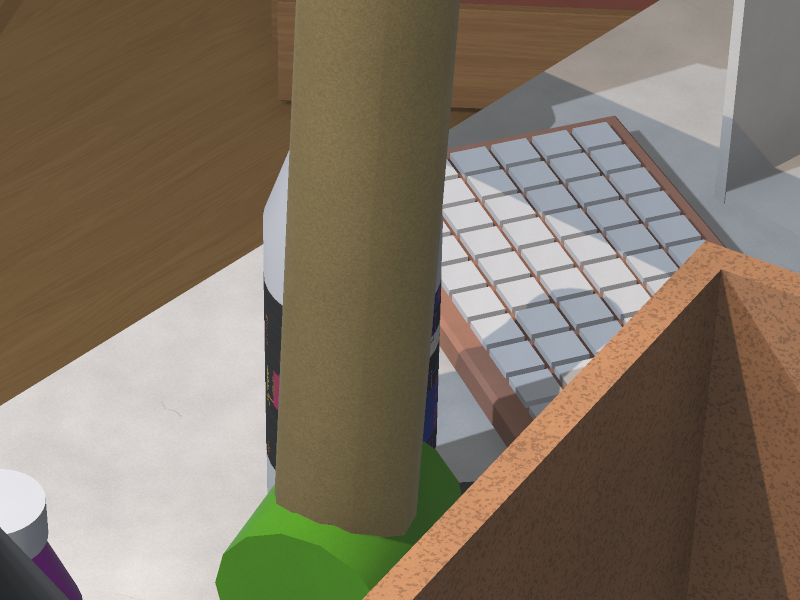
Along the viewing direction, how far away is pixel (x=143, y=340)?
A. 0.23 m B. 2.36 m C. 1.09 m D. 0.50 m
C. 1.09 m
Report the depth value at pixel (x=236, y=167).
A. 1.27 m B. 2.37 m C. 0.68 m
B. 2.37 m
Where along the depth axis is pixel (x=182, y=273), counting from the camera?
A. 16.76 m B. 8.58 m C. 4.39 m D. 2.25 m
D. 2.25 m
Hey, which is nearer the camera, pixel (x=126, y=442) or pixel (x=99, y=208)?
A. pixel (x=126, y=442) B. pixel (x=99, y=208)
A. pixel (x=126, y=442)
Pixel (x=281, y=119) is how far from the camera?
A. 0.93 m B. 2.44 m C. 3.94 m D. 1.51 m
B. 2.44 m
Please tell me the depth of pixel (x=293, y=522) as seen from the camera.
A. 0.24 m B. 0.81 m C. 0.44 m D. 1.47 m
B. 0.81 m
